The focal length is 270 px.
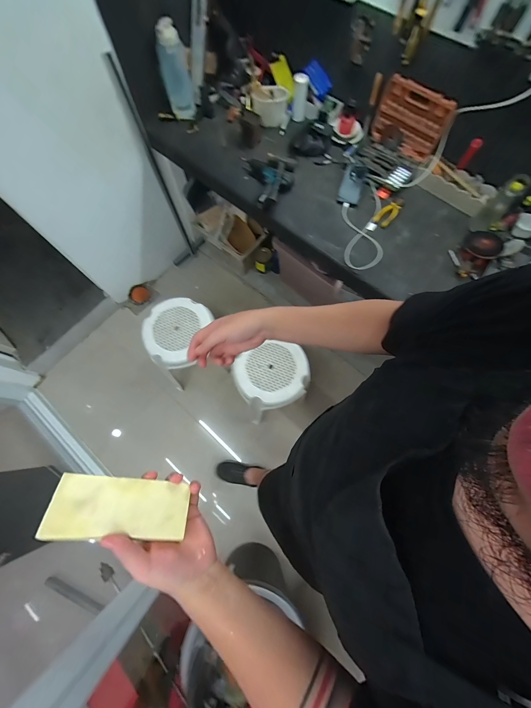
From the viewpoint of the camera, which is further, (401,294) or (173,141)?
(173,141)

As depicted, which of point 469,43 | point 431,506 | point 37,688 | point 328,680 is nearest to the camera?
point 431,506

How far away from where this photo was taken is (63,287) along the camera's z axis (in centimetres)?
153.3

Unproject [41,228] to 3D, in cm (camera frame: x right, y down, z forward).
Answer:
(-98.1, -54.9, 117.5)

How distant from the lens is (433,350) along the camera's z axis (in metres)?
0.27

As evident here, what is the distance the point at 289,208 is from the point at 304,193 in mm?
103

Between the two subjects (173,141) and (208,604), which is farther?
(173,141)

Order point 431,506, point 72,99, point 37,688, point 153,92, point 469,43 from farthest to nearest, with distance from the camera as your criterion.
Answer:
1. point 153,92
2. point 72,99
3. point 469,43
4. point 37,688
5. point 431,506

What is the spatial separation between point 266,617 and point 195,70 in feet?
5.62

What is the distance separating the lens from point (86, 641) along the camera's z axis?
734mm

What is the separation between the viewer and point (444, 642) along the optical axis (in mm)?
167

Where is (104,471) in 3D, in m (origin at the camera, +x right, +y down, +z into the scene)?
(-0.846, 0.617, 1.411)

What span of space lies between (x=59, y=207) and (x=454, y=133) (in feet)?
4.98

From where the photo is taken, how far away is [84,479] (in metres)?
0.36

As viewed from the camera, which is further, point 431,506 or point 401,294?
point 401,294

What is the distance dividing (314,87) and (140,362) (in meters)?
1.63

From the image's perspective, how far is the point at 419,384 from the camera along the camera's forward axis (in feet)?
0.85

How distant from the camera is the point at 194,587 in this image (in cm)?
34.7

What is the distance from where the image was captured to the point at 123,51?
942mm

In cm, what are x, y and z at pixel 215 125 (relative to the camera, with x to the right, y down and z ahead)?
(-21.1, -97.1, 113.9)

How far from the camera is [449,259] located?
92.6 centimetres

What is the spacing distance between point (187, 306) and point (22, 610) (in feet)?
6.31

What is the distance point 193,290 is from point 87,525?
62.66 inches
